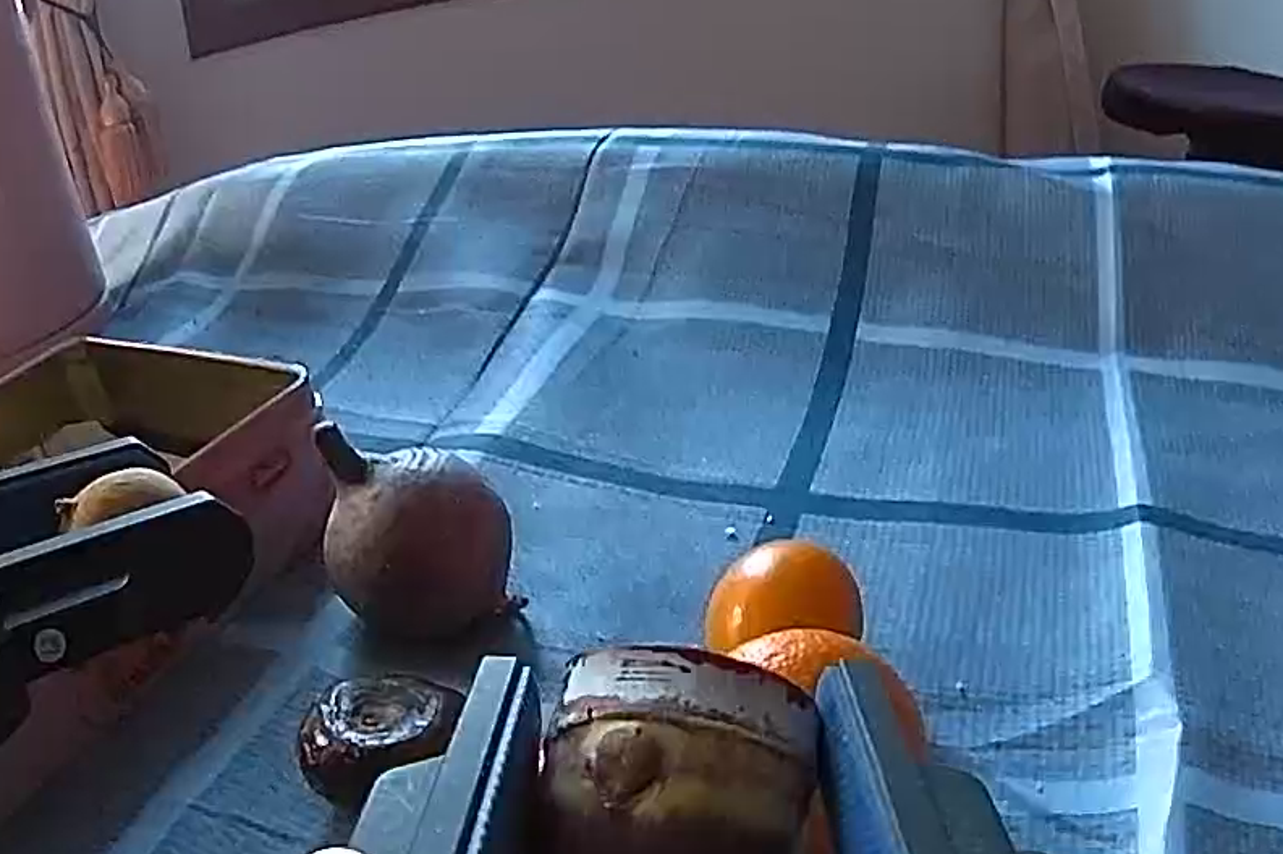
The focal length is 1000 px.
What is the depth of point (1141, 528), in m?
0.254
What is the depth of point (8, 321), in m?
0.434
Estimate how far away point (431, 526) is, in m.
0.233
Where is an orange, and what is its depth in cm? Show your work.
Location: (788, 581)
Opposite edges: (707, 602), (856, 583)
Apparent size = sqrt((856 - 707)^2 + (602 - 583)^2) = 150 px
Actual size ≈ 3.4 cm
Depth = focal length * actual size / apparent size = 1000 * 3.4 / 150 = 22.7 cm
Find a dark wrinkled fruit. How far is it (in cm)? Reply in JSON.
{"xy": [366, 727], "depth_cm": 19.2}
